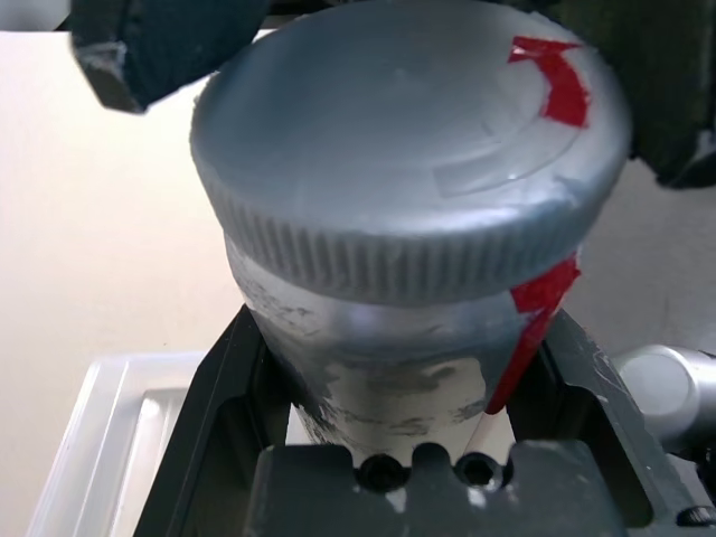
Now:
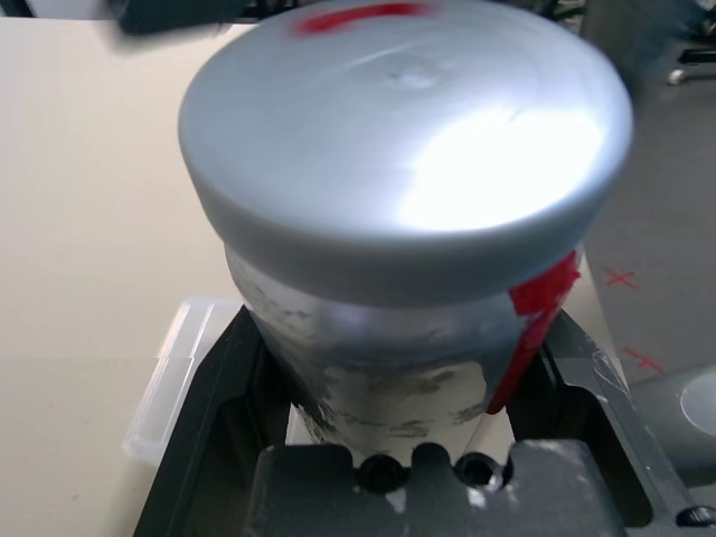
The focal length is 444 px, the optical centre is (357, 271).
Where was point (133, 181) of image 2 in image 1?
[37, 217]
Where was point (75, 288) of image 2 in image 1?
out of view
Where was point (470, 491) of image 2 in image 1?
on the gripper
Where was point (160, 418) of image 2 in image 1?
[82, 491]
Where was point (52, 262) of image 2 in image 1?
out of view
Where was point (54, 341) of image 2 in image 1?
out of view
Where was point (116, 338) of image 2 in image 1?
[26, 401]
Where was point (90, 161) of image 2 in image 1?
out of view
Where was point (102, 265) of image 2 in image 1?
[4, 318]
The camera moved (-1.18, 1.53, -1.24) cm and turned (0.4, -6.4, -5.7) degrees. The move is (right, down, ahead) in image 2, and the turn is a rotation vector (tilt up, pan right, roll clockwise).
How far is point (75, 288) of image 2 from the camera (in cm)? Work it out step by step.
Match in image 1: out of view, so can't triangulate
Depth by eye ~ 31.2 cm
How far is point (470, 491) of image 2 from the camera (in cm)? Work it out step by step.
Match in image 1: it moves with the camera, so can't triangulate
Depth by eye ~ 5.8 cm
